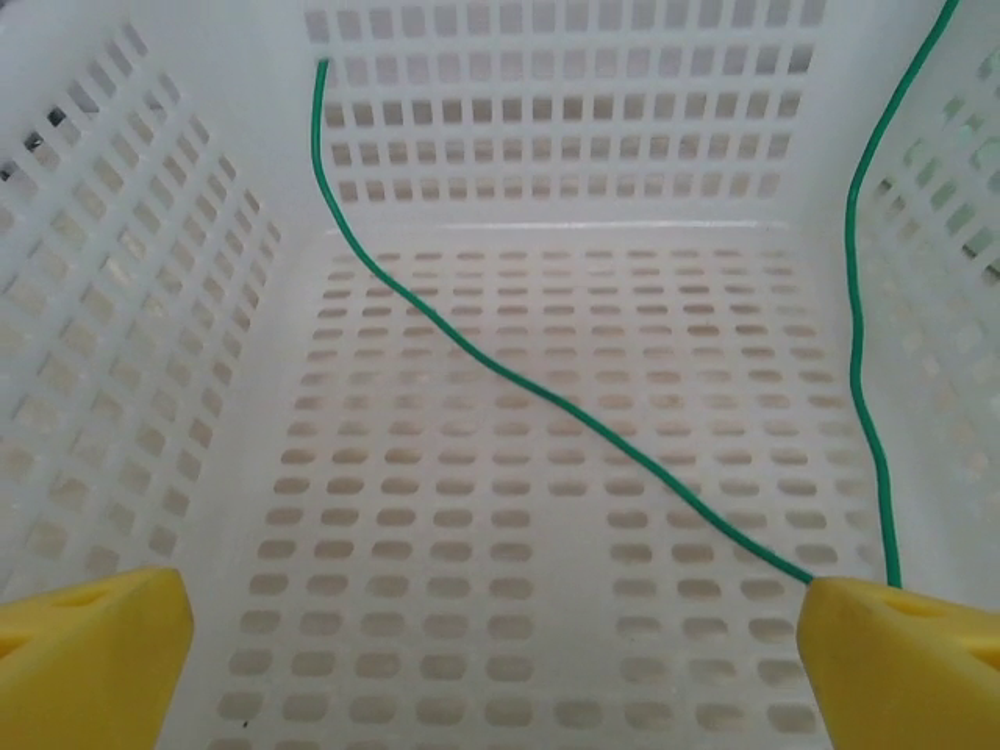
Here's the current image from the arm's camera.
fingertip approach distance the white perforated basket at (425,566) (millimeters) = 62
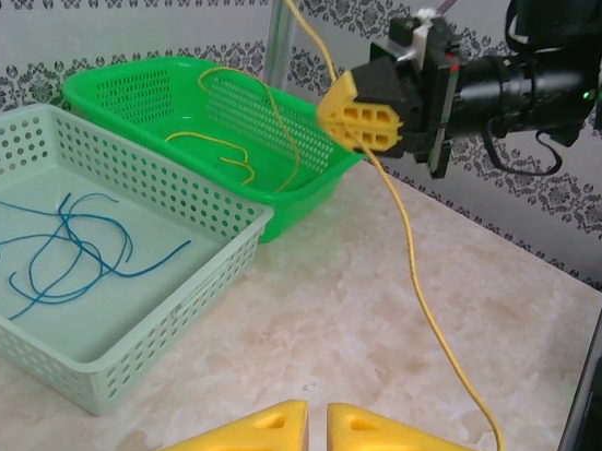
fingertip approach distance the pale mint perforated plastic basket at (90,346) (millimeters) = 241
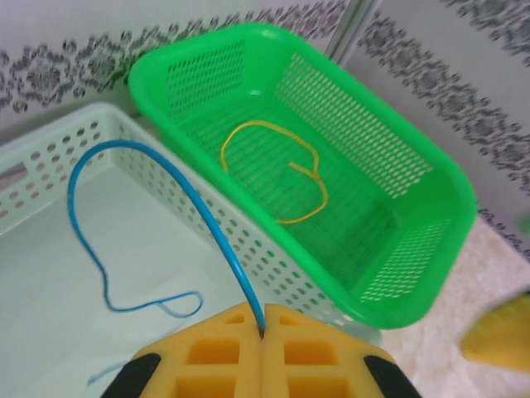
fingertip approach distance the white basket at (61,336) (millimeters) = 124
